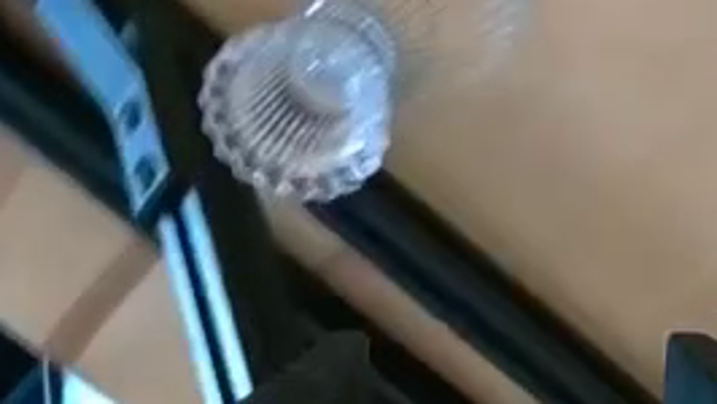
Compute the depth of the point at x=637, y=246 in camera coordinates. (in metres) Roughly 0.277 m
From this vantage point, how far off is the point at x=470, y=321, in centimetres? Roughly 29.0 cm
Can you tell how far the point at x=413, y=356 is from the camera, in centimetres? Roughly 32.6 cm
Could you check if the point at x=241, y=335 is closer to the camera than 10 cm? No
